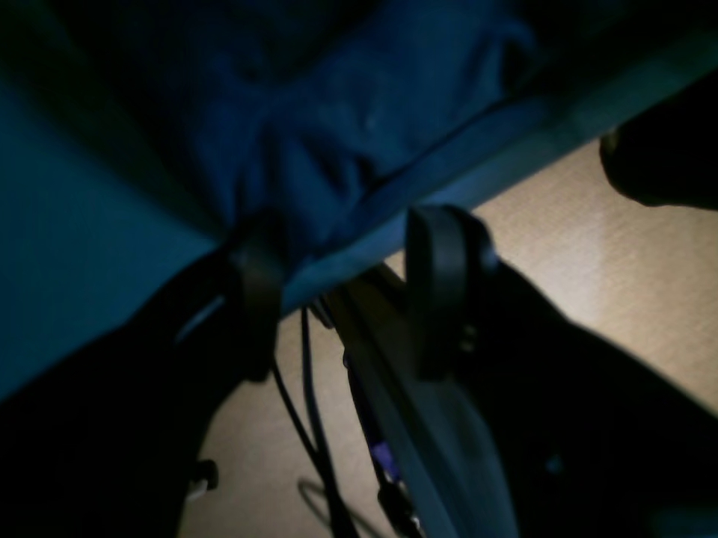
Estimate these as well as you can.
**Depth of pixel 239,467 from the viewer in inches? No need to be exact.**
Around 42 inches

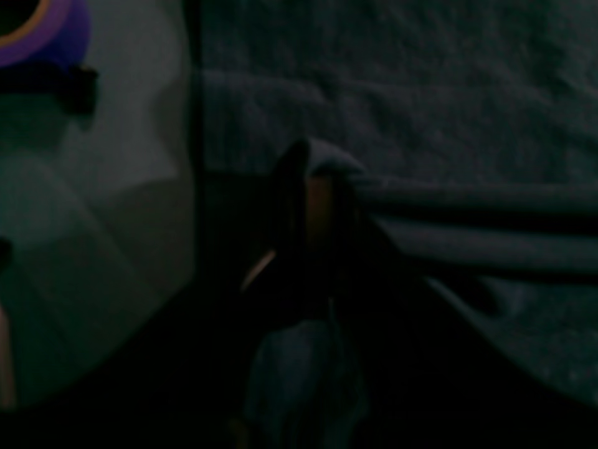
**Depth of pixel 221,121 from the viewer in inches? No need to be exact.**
Around 5 inches

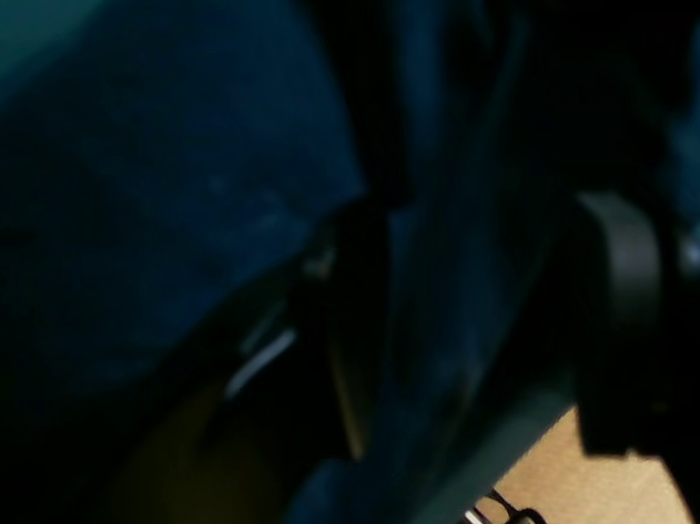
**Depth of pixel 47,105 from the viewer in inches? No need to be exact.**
Around 7 inches

